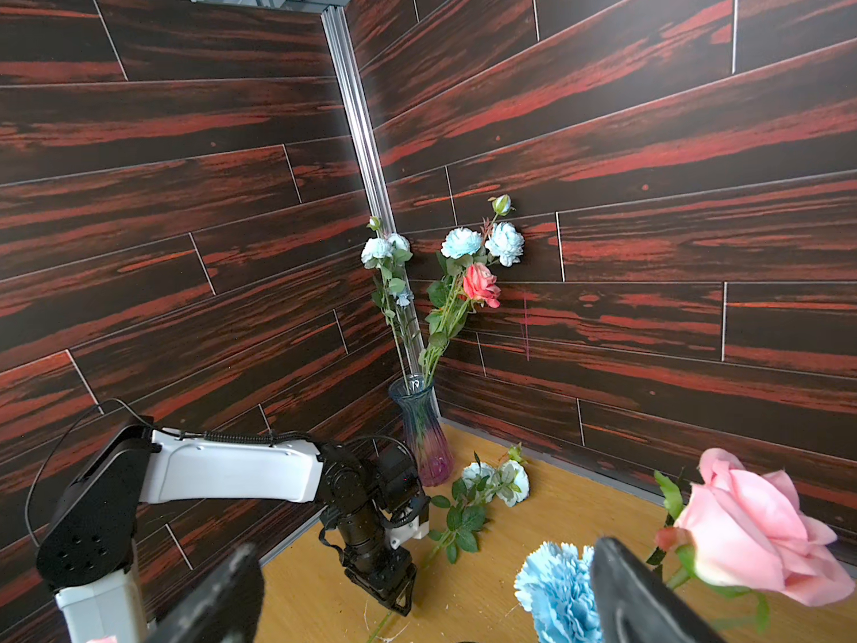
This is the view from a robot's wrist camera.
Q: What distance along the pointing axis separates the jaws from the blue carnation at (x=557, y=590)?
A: 72 millimetres.
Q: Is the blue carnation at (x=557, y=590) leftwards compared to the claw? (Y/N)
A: N.
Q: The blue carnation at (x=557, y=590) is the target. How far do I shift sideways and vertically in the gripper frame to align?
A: Right: 75 millimetres, down: 122 millimetres.
